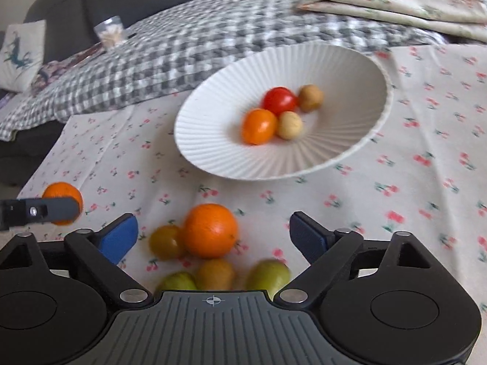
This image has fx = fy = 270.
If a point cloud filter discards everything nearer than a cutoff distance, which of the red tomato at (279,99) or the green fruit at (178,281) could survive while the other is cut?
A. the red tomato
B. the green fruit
A. the red tomato
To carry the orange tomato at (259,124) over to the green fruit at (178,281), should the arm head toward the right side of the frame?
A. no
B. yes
A. no
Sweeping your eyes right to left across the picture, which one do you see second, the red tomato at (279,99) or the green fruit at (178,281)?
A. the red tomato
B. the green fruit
B. the green fruit
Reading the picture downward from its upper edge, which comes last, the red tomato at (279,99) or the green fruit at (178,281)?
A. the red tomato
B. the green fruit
B. the green fruit
